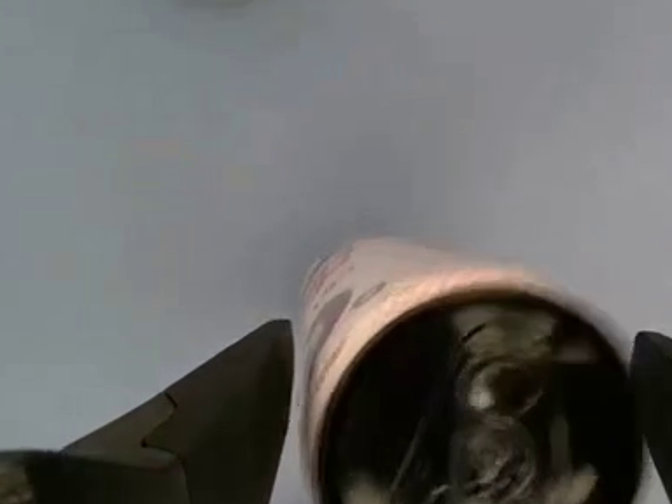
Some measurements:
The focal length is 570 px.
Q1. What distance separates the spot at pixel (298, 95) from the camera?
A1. 242 mm

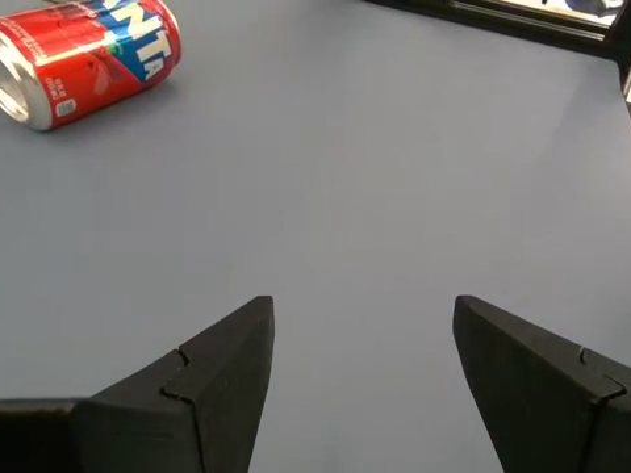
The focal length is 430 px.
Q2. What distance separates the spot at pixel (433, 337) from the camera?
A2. 214 mm

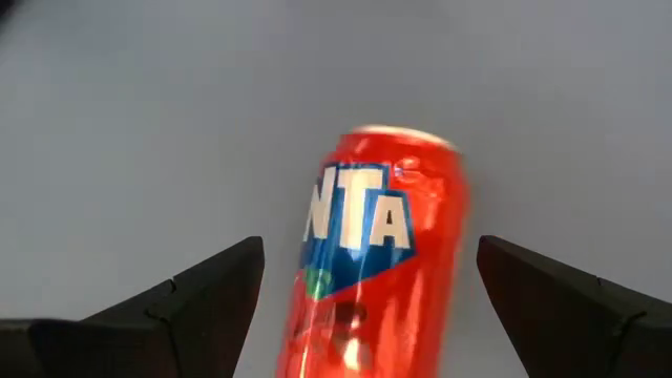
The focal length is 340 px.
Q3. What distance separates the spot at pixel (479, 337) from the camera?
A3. 167 mm

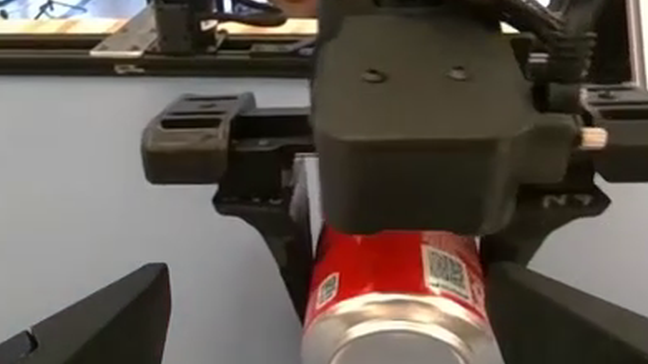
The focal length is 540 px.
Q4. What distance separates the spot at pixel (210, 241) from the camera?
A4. 305 mm

